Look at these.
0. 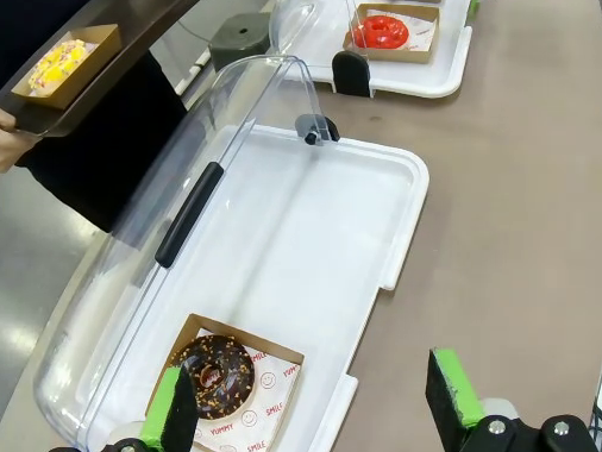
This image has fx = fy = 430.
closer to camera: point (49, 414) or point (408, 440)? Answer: point (49, 414)
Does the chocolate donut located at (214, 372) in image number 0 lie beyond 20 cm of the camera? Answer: Yep
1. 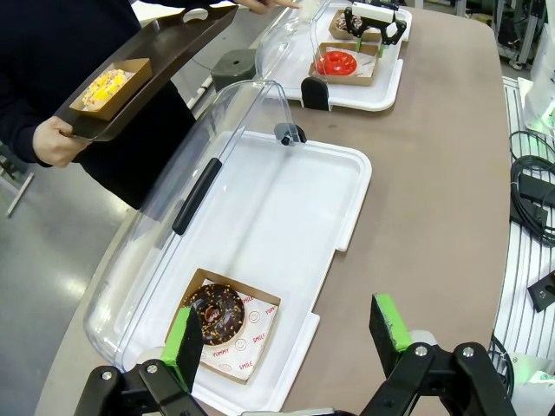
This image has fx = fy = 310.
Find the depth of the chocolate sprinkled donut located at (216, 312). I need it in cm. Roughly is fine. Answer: 43
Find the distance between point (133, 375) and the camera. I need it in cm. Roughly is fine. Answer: 9
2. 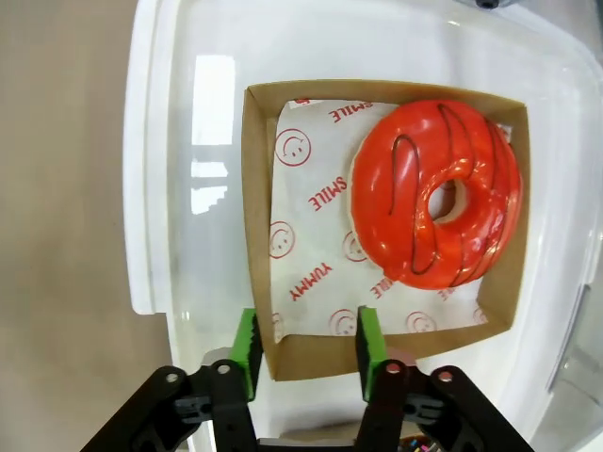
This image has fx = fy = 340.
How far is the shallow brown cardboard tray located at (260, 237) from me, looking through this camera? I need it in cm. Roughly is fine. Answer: 15
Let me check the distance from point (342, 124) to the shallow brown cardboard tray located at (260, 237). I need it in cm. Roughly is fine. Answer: 7
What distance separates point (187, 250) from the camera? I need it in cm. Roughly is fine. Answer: 15
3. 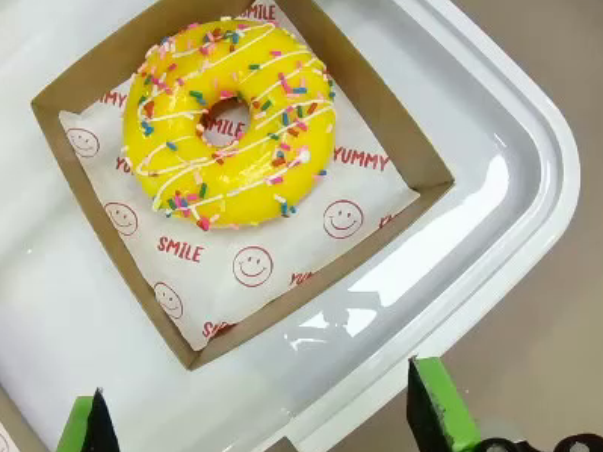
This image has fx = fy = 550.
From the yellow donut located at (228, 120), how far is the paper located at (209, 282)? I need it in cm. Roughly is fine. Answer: 7
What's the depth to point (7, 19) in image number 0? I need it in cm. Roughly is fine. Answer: 47
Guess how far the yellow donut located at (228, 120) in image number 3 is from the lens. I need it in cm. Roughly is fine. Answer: 24
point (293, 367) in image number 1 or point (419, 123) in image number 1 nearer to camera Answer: point (293, 367) in image number 1
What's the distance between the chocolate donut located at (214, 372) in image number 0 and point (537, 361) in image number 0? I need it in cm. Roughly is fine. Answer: 34
